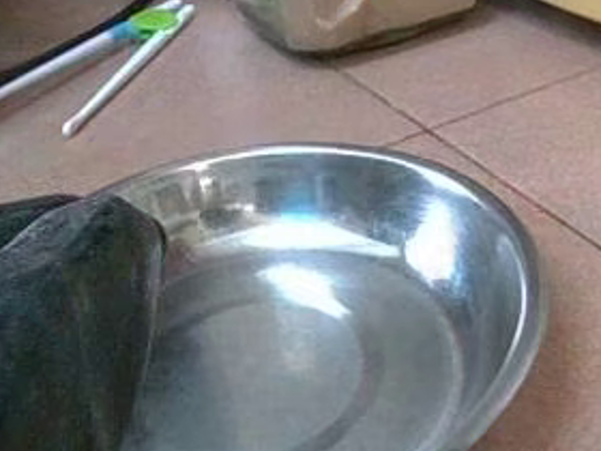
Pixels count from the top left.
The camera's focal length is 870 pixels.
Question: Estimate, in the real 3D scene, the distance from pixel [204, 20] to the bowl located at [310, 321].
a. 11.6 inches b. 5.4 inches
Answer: a

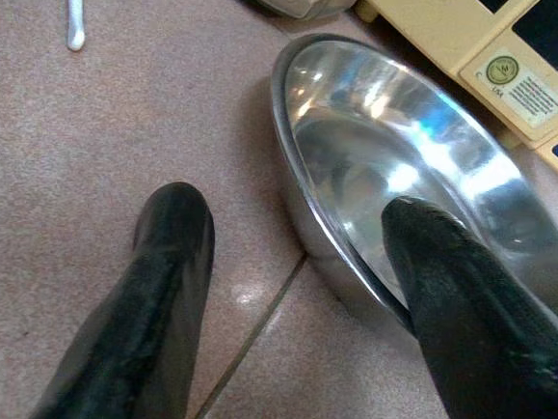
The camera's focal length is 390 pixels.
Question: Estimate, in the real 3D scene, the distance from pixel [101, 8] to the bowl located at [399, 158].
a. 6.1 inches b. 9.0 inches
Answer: a

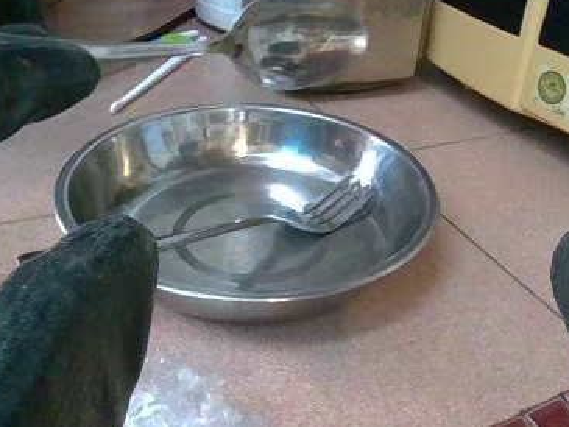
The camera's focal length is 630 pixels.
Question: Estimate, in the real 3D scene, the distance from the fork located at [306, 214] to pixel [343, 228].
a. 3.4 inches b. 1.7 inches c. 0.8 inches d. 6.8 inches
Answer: c

